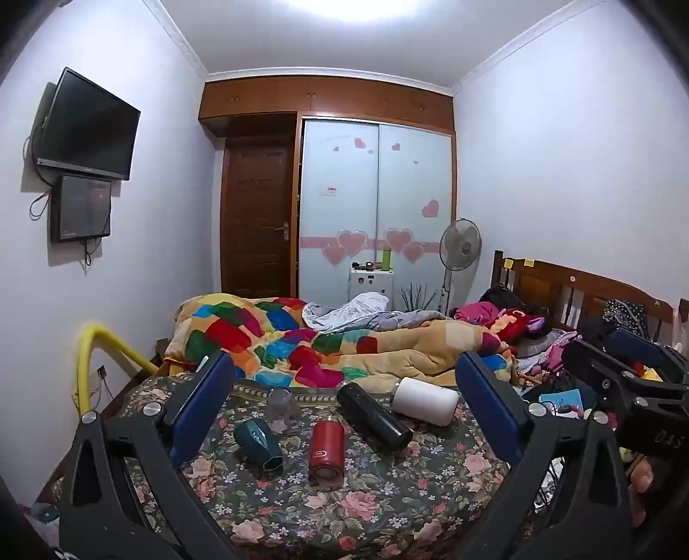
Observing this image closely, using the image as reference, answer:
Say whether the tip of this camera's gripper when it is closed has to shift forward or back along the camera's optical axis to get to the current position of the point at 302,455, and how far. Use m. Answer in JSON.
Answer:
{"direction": "forward", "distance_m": 0.271}

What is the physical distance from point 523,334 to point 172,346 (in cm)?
155.5

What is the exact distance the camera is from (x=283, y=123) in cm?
227.3

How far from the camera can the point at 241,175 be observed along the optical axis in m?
2.656

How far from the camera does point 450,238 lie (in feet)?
6.223

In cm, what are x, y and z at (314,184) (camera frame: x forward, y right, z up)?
(222.3, -27.4, 81.7)

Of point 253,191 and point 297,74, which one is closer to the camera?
point 297,74

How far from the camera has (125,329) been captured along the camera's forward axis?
115.4 centimetres

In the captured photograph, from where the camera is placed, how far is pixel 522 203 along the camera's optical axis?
142.1cm

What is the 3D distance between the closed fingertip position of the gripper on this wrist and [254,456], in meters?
0.379

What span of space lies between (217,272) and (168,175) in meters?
1.418

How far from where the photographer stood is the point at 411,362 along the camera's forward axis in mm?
850

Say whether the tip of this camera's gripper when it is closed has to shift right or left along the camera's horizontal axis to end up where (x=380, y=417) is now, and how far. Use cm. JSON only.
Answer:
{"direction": "right", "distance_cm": 6.6}

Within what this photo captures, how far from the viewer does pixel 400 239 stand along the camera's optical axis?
238.1 centimetres

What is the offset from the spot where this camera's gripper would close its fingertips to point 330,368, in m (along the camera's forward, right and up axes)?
(0.732, -0.049, -0.274)

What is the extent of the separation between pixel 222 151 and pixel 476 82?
2.747 m

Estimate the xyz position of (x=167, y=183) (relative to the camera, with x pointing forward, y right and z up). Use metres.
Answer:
(1.607, -1.369, 0.725)

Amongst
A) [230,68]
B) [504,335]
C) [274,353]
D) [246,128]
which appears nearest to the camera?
[274,353]

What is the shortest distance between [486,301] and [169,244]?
2362 millimetres

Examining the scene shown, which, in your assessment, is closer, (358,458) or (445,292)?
(358,458)

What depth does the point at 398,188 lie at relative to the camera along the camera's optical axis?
229.7cm

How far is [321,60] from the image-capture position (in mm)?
1769

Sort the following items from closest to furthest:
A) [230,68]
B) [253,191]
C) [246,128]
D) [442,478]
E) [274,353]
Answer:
[442,478] → [274,353] → [230,68] → [246,128] → [253,191]

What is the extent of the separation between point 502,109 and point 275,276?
2750 millimetres

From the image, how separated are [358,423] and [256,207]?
2.690 meters

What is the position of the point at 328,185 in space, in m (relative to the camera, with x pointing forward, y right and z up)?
(2.237, -0.146, 0.811)

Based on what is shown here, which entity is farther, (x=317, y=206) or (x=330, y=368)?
(x=317, y=206)
